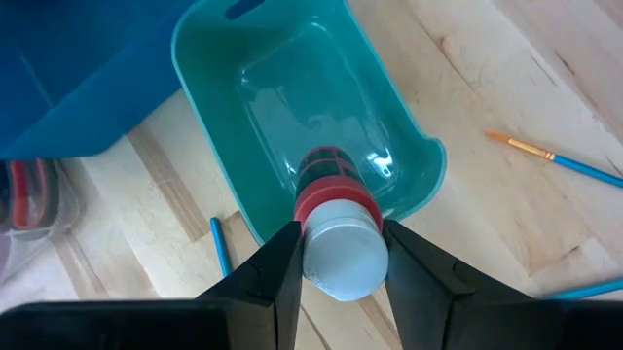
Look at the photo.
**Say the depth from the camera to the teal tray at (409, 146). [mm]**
200 millimeters

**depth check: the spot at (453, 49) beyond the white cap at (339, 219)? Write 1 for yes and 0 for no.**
1

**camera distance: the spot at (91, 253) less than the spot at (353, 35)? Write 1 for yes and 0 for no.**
0

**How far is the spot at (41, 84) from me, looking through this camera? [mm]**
255 millimeters

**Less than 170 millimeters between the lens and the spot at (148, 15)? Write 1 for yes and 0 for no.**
0

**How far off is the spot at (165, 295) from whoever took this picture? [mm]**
230 millimeters

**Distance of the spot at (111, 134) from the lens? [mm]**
231 millimeters

